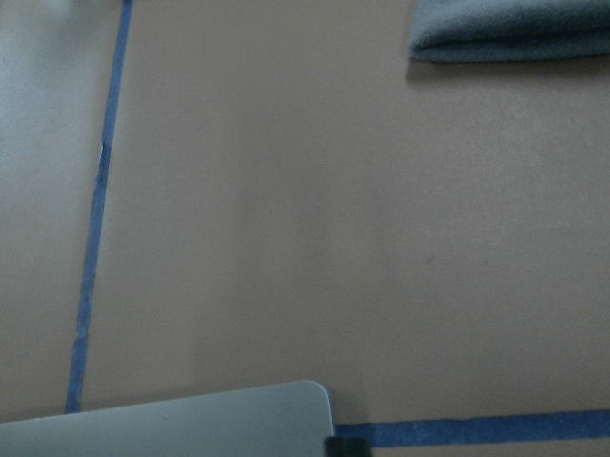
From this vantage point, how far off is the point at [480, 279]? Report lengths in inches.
Roughly 8.3 in.
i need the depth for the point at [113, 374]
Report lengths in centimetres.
Roughly 25.5 cm from the viewpoint.
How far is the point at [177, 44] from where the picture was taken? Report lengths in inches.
I'd say 12.8 in.
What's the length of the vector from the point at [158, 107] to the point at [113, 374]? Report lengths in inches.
I get 7.0 in.
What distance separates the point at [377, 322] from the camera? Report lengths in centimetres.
22.0 cm.
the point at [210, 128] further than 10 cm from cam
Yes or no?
yes
